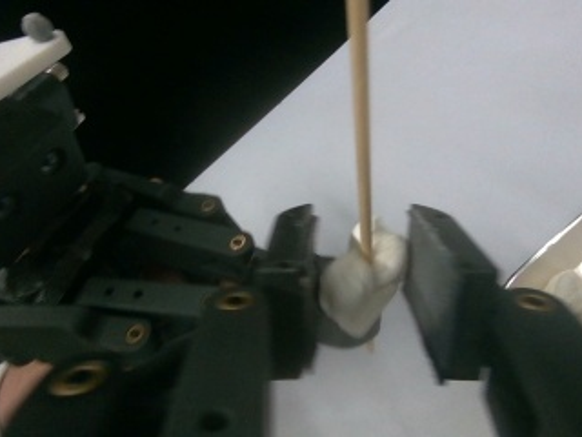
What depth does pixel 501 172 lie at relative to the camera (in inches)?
8.50

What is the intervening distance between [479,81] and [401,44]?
0.110 m

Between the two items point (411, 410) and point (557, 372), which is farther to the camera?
point (411, 410)

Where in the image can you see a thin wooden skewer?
(359, 110)

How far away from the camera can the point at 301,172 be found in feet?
1.077

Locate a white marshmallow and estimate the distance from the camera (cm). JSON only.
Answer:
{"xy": [357, 288], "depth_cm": 9.2}

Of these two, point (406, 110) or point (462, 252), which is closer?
point (462, 252)

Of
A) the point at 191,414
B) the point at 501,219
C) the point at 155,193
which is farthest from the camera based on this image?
the point at 501,219

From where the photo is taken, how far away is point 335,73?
0.391 meters

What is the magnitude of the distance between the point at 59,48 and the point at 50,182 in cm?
3.9

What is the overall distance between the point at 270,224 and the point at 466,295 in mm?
248

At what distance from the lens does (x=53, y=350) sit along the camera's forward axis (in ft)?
0.419

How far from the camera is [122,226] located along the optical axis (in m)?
0.142

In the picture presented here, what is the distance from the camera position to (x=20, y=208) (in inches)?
4.61

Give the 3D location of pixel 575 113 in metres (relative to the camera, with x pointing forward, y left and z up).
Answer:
(0.208, -0.159, 0.059)

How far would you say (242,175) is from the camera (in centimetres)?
37.9

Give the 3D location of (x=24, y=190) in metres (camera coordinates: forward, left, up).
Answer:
(0.116, 0.075, 0.008)

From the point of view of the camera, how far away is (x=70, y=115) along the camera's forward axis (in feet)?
0.448

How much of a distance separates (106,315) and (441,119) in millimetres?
238
